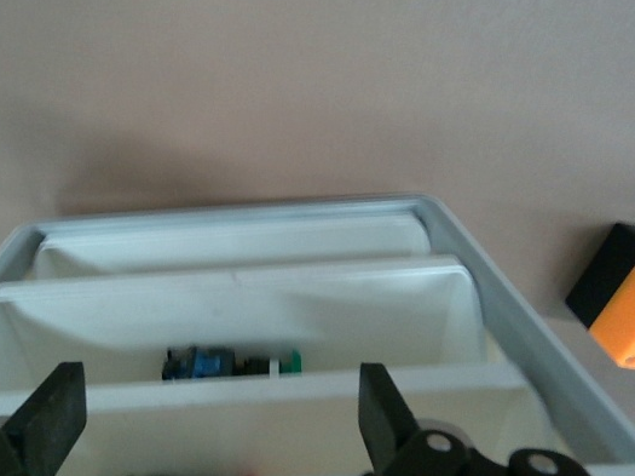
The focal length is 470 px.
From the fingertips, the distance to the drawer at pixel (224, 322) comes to 0.09 metres.
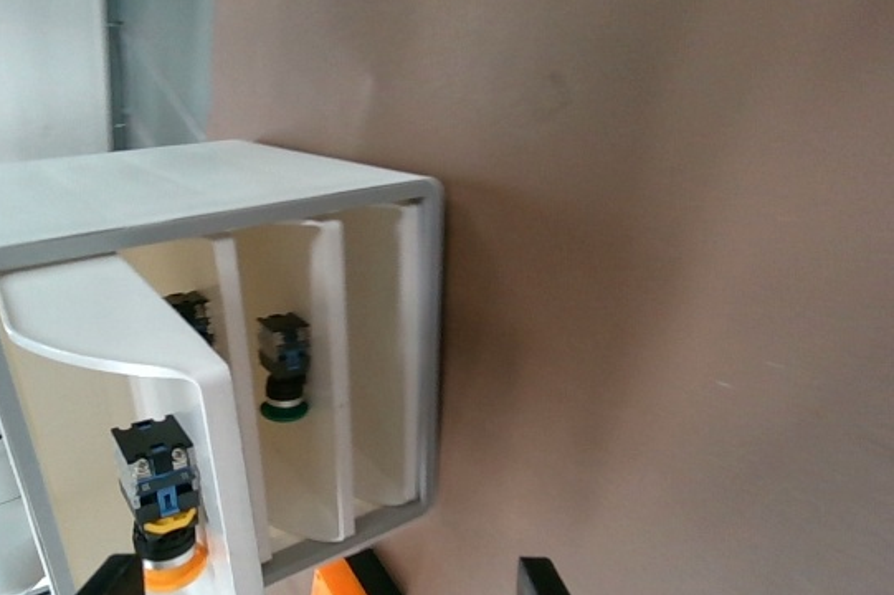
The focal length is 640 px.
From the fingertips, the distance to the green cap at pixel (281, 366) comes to 0.32 metres.
